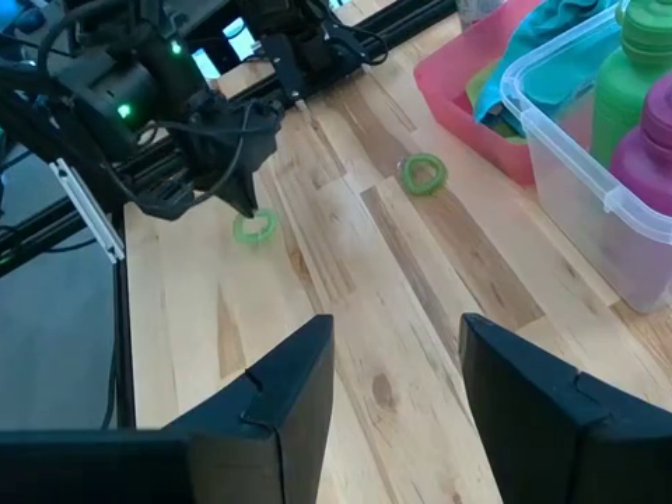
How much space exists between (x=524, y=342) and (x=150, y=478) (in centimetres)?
7.2

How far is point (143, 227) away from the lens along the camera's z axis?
65.5 cm

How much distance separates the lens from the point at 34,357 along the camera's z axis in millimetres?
1971

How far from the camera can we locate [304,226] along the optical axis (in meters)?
0.536

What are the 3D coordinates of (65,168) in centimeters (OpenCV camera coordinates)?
(-36.1, -11.1, 62.3)

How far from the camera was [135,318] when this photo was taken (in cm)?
56.3

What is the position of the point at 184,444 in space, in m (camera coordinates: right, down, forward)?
(-0.012, 0.015, 0.035)

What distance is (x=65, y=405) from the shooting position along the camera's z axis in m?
1.753

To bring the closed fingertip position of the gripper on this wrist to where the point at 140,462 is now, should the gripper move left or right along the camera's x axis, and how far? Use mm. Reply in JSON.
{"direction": "left", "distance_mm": 32}

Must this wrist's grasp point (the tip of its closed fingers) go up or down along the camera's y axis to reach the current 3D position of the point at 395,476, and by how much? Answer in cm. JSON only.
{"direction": "down", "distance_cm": 15.7}

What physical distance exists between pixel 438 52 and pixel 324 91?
20.2cm

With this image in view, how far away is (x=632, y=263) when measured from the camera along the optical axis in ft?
0.992

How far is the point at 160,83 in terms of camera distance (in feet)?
1.321

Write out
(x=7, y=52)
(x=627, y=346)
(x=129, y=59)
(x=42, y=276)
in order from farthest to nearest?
(x=42, y=276) > (x=7, y=52) > (x=129, y=59) > (x=627, y=346)

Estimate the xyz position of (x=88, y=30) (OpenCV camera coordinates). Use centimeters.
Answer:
(-20.0, -18.0, 37.7)

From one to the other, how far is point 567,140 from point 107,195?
62.5 cm

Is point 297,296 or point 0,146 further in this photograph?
point 0,146

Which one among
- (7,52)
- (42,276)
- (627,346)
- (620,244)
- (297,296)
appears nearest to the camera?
(620,244)

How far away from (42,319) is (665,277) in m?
2.384

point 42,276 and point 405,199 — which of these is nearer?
point 405,199

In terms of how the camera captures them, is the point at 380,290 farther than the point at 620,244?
Yes

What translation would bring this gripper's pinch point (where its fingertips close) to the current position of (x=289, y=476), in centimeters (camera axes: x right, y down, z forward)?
(-2.3, 1.2, -4.5)

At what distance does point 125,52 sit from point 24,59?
0.888 feet

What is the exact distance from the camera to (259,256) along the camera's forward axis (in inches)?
21.13

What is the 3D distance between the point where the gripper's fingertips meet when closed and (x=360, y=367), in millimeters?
318

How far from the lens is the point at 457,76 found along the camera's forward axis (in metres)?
0.529

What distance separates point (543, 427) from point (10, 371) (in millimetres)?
2425
